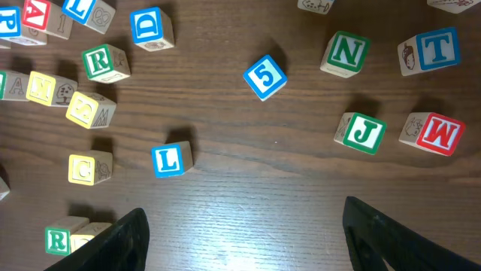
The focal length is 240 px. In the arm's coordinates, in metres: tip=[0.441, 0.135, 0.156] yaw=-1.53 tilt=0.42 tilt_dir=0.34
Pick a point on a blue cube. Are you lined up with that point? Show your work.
Blue cube: pixel (151, 22)
Going straight down, the gripper lands at: (259, 164)
Gap right in the picture ≈ -0.100 m
Gap up in the picture ≈ 0.136 m
Picture right, in the arm's axes = (cos(yaw), sin(yaw)) = (cos(-1.53), sin(-1.53)) = (0.041, -0.999)
Picture up, in the arm's axes = (-sin(yaw), cos(yaw)) = (0.999, 0.041)
Move = gap right * picture right + gap up * picture up = -0.100 * (0.041, -0.999) + 0.136 * (0.999, 0.041) = (0.132, 0.105) m
Target = tip + move = (0.441, 0.135) + (0.132, 0.105) = (0.573, 0.240) m
Distance to move = sqrt(0.132^2 + 0.105^2) = 0.169 m
Lined up (within 0.02 m)? 0.169 >= 0.02, so no
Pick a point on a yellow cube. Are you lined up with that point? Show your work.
Yellow cube: pixel (91, 110)
Going straight down, the gripper lands at: (259, 164)
Gap right in the picture ≈ -0.168 m
Gap up in the picture ≈ 0.055 m
Picture right, in the arm's axes = (cos(yaw), sin(yaw)) = (cos(-1.53), sin(-1.53)) = (0.041, -0.999)
Picture up, in the arm's axes = (-sin(yaw), cos(yaw)) = (0.999, 0.041)
Move = gap right * picture right + gap up * picture up = -0.168 * (0.041, -0.999) + 0.055 * (0.999, 0.041) = (0.048, 0.170) m
Target = tip + move = (0.441, 0.135) + (0.048, 0.170) = (0.489, 0.305) m
Distance to move = sqrt(0.048^2 + 0.170^2) = 0.177 m
Lined up (within 0.02 m)? 0.177 >= 0.02, so no
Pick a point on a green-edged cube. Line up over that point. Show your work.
Green-edged cube: pixel (106, 64)
Going straight down, the gripper lands at: (259, 164)
Gap right in the picture ≈ -0.148 m
Gap up in the picture ≈ 0.100 m
Picture right, in the arm's axes = (cos(yaw), sin(yaw)) = (cos(-1.53), sin(-1.53)) = (0.041, -0.999)
Picture up, in the arm's axes = (-sin(yaw), cos(yaw)) = (0.999, 0.041)
Move = gap right * picture right + gap up * picture up = -0.148 * (0.041, -0.999) + 0.100 * (0.999, 0.041) = (0.094, 0.152) m
Target = tip + move = (0.441, 0.135) + (0.094, 0.152) = (0.535, 0.287) m
Distance to move = sqrt(0.094^2 + 0.152^2) = 0.179 m
Already lined up (within 0.02 m)? 0.179 >= 0.02, so no
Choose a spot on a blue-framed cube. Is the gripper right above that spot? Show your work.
Blue-framed cube: pixel (264, 76)
Going straight down, the gripper lands at: (259, 164)
Gap right in the picture ≈ 0.006 m
Gap up in the picture ≈ 0.084 m
Picture right, in the arm's axes = (cos(yaw), sin(yaw)) = (cos(-1.53), sin(-1.53)) = (0.041, -0.999)
Picture up, in the arm's axes = (-sin(yaw), cos(yaw)) = (0.999, 0.041)
Move = gap right * picture right + gap up * picture up = 0.006 * (0.041, -0.999) + 0.084 * (0.999, 0.041) = (0.084, -0.003) m
Target = tip + move = (0.441, 0.135) + (0.084, -0.003) = (0.525, 0.132) m
Distance to move = sqrt(0.084^2 + (-0.003)^2) = 0.084 m
Lined up (within 0.02 m)? 0.084 >= 0.02, so no
